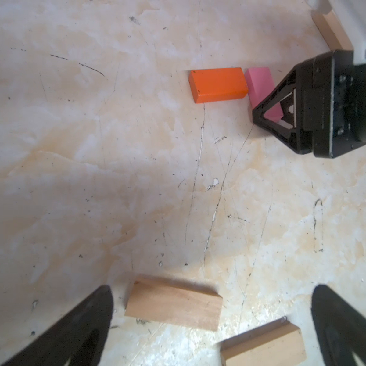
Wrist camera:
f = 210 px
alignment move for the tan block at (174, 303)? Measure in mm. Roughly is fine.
Left 30 mm and down 68 mm.
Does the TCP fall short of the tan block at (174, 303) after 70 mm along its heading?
Nope.
